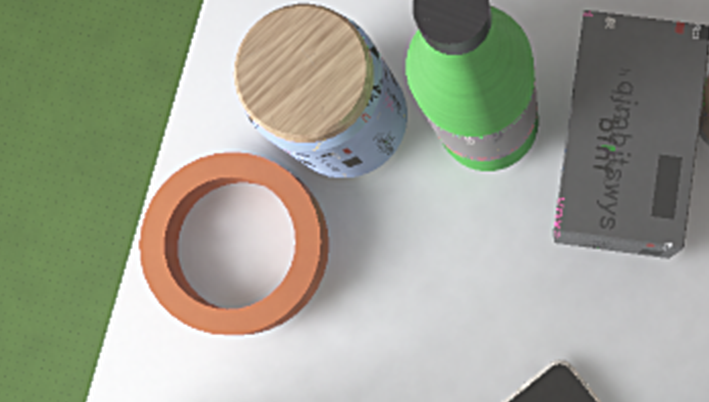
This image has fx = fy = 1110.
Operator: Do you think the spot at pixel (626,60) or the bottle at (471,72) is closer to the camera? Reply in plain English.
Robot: Between the spot at pixel (626,60) and the bottle at (471,72), the lens is nearest to the bottle at (471,72).
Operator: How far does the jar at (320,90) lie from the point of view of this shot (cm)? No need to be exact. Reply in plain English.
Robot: From the look of it, the jar at (320,90) is 55cm from the camera.
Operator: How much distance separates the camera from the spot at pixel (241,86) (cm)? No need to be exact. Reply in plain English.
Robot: The photo places the spot at pixel (241,86) at a depth of 56cm.
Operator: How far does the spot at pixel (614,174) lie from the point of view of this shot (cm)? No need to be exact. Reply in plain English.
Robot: The camera's distance to the spot at pixel (614,174) comes out to 56cm.
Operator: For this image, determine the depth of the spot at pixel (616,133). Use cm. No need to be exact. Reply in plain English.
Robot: Looking through the camera, the spot at pixel (616,133) is about 56cm away.
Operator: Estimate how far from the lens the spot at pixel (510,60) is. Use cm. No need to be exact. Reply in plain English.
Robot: The spot at pixel (510,60) appears at a camera distance of 49cm.
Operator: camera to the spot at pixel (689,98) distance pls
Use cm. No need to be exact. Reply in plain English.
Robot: The z-distance from the camera to the spot at pixel (689,98) is 56cm.
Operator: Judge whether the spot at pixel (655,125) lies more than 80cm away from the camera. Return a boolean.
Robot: False
